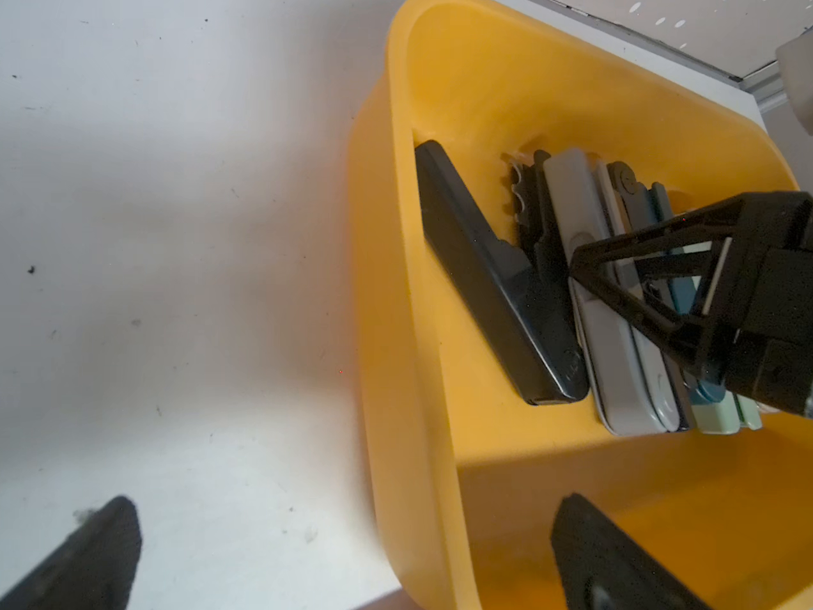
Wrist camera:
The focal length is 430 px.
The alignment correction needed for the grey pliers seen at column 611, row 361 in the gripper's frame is 13.0 cm to the right and 4.3 cm down.
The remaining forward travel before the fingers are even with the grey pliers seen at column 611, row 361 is 10.6 cm.
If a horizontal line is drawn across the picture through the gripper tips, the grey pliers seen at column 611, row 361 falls above it.
